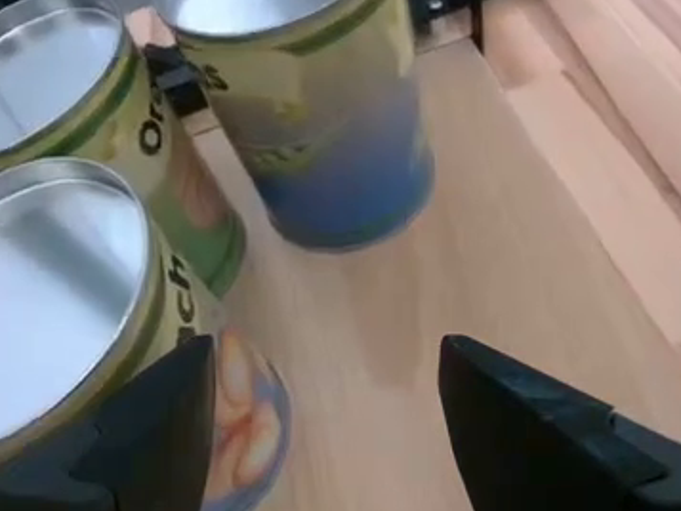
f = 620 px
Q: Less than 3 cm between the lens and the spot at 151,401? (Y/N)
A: N.
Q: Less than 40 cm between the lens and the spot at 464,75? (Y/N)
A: Y.
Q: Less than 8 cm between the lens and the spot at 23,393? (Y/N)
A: N.
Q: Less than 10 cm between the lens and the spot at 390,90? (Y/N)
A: N.
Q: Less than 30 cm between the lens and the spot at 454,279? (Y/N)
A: Y.
